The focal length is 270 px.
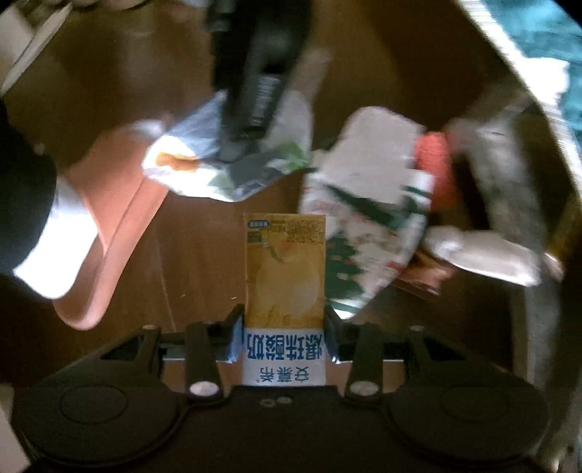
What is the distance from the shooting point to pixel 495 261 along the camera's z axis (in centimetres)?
21.5

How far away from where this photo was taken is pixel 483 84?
1.113 feet

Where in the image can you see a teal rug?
[553,32]

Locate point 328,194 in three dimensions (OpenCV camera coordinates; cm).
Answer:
(4.3, -5.3, 27.0)

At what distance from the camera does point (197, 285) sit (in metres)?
0.287

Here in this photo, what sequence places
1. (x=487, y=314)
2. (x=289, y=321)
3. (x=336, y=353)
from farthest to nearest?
1. (x=487, y=314)
2. (x=289, y=321)
3. (x=336, y=353)

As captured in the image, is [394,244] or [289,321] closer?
[289,321]

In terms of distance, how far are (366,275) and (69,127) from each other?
503 mm

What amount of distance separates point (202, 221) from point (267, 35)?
0.237m

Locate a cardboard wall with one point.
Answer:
[516, 73]

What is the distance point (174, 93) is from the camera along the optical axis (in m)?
0.318

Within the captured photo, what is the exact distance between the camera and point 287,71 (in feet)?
0.303

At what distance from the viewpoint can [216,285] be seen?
0.288 metres

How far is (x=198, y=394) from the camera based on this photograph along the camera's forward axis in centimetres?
5.3

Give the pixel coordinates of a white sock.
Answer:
(68, 242)

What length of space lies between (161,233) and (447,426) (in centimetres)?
31.0

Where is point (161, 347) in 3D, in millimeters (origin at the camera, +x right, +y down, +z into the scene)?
(-41, 34, 79)

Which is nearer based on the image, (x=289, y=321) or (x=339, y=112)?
(x=289, y=321)

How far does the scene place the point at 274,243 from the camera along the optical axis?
0.389ft

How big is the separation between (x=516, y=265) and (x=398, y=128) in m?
0.194

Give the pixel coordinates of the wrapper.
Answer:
[226,167]
